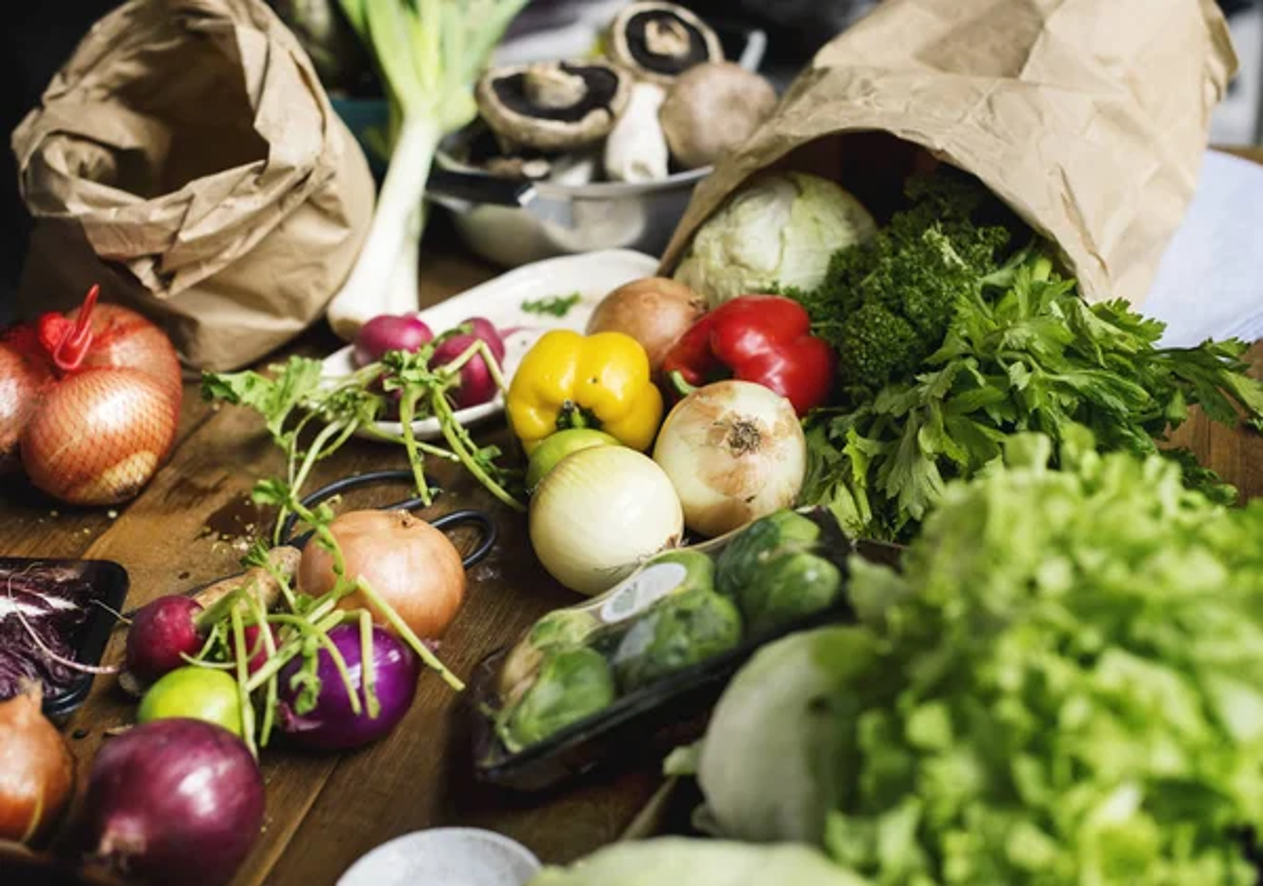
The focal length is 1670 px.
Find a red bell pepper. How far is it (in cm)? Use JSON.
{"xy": [756, 350], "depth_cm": 90.4}
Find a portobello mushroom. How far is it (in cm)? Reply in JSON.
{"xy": [552, 104], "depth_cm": 111.2}
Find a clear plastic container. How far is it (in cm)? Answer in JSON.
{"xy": [657, 647], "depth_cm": 69.8}
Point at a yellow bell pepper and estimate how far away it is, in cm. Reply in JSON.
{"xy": [586, 390], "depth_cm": 89.3}
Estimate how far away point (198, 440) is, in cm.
98.5
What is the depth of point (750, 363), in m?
0.90
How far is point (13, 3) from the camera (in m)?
1.29
